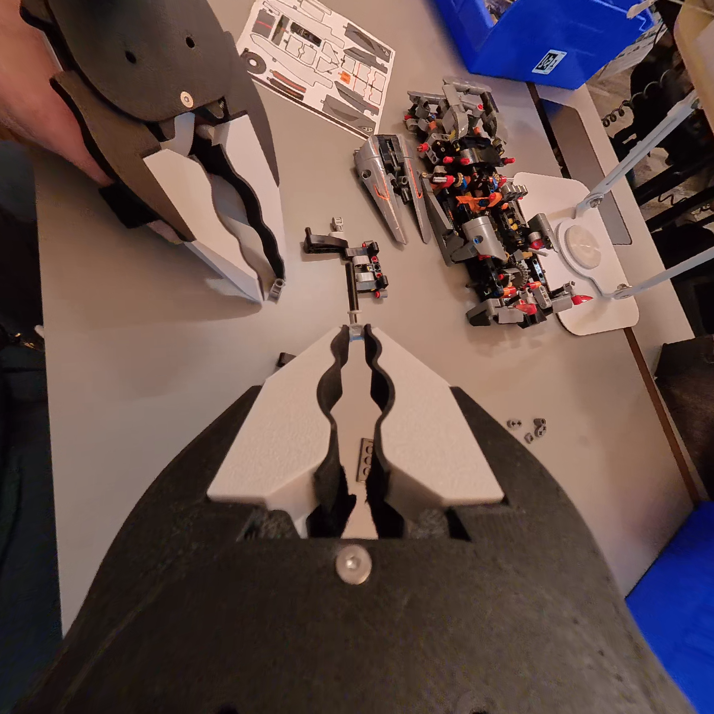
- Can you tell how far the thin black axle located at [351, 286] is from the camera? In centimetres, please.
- 14.7 centimetres
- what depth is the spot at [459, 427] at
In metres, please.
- 0.081 metres
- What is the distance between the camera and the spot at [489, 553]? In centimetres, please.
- 5.1 centimetres
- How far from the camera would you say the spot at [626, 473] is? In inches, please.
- 13.1 inches
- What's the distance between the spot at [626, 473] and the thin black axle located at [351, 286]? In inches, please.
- 15.4 inches
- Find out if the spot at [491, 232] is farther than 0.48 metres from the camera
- No
